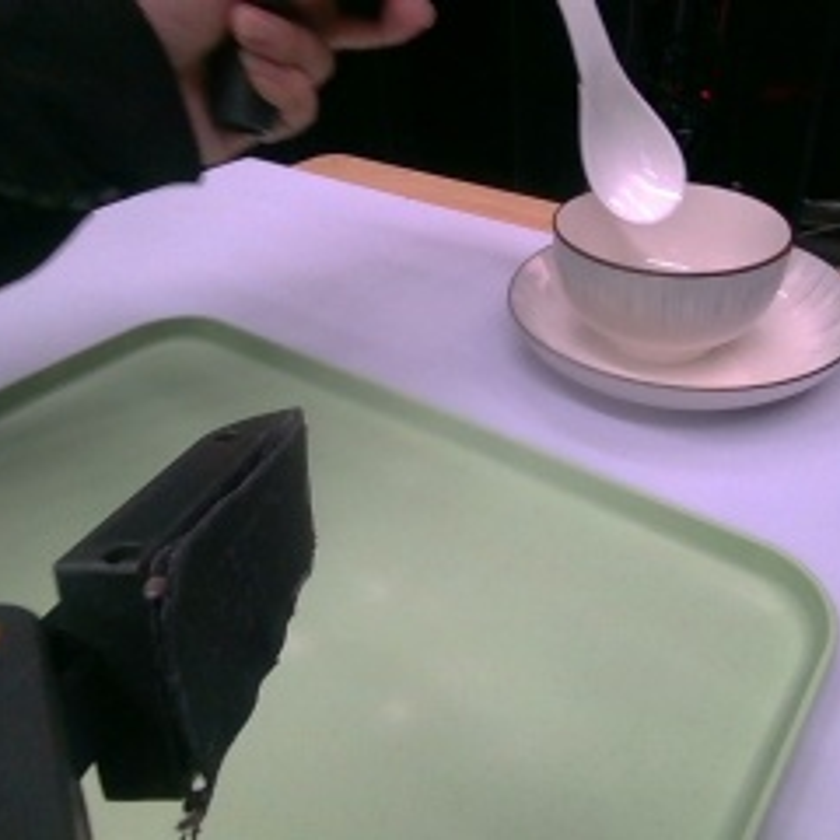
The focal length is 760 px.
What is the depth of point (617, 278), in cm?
33.1
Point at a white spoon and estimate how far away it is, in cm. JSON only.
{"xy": [628, 148], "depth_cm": 34.0}
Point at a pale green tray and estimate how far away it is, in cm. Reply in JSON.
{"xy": [547, 680], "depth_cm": 24.3}
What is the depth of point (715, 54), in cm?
196.2
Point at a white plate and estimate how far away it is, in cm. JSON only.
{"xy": [799, 341], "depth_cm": 38.7}
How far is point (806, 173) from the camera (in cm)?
202.3
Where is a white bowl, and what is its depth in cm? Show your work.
Pixel: (670, 281)
Endpoints: (561, 274), (782, 274)
Apparent span = 782 - 561 = 221 px
Actual span ≈ 9.8 cm
Distance = focal length × actual span / apparent span = 760 × 9.8 / 221 = 33.7 cm
